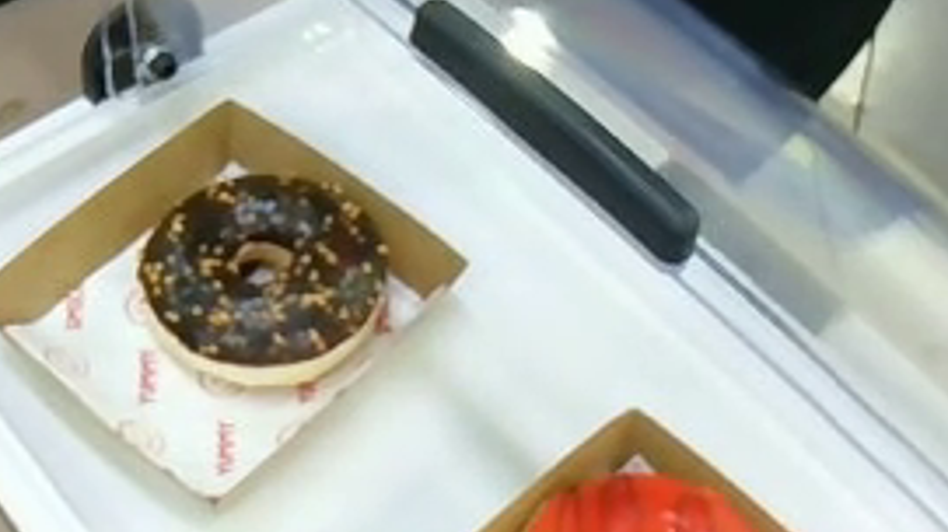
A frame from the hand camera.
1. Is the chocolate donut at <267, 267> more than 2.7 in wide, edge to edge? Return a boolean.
true
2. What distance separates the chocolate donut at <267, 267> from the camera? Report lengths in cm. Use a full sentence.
From where the picture was taken, the chocolate donut at <267, 267> is about 47.9 cm away.
